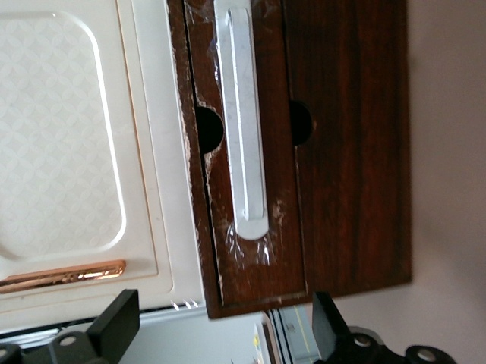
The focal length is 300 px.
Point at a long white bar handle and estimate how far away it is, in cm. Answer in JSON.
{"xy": [241, 121], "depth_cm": 24.3}
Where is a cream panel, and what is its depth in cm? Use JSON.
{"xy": [61, 151], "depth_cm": 25.5}
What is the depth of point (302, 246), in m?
0.29
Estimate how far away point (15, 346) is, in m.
0.10
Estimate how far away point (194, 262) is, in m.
0.29
